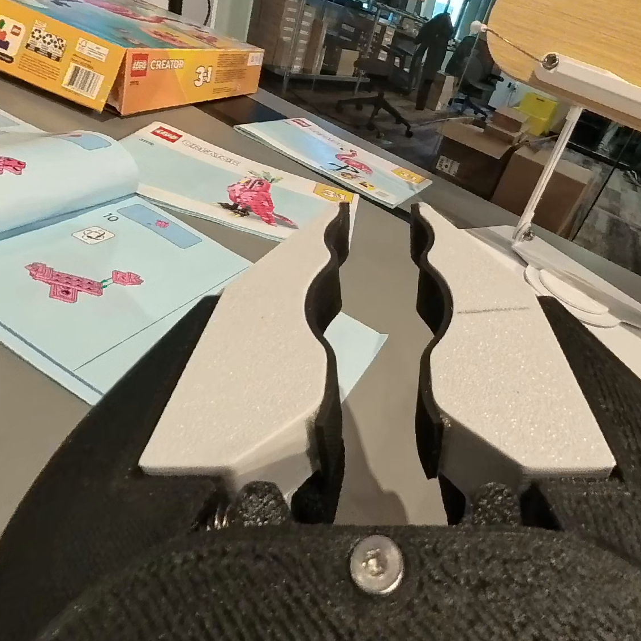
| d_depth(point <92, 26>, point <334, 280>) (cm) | 30.0 |
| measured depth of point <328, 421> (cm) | 7.7 |
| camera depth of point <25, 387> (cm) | 19.5 |
